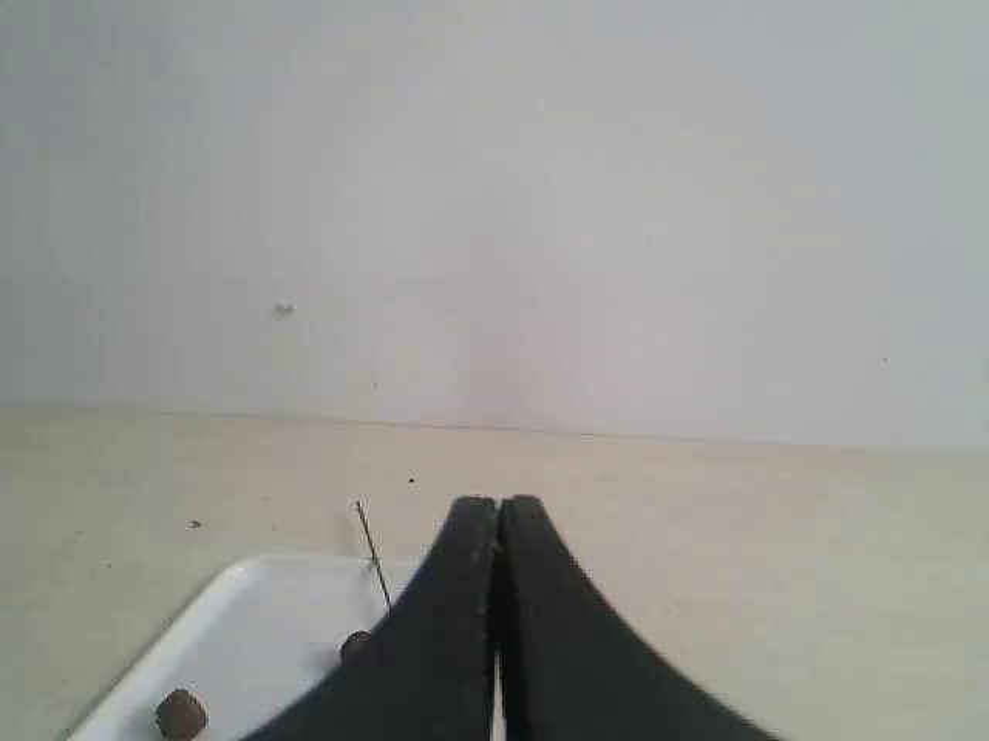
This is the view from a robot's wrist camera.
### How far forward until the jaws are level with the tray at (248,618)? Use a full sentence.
Only counting the approach direction, the tray at (248,618) is forward of the fingertip plane by 11.1 inches.

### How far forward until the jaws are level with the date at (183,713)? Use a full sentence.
Only counting the approach direction, the date at (183,713) is forward of the fingertip plane by 7.7 inches.

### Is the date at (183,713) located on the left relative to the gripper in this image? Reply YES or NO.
YES

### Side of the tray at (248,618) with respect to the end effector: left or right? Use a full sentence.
The lateral correction needed for the tray at (248,618) is to the left.

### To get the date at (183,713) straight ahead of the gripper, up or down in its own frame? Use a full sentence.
In gripper coordinates, pointing straight at the date at (183,713) requires the gripper to move down.

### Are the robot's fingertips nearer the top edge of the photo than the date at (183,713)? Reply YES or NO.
YES.

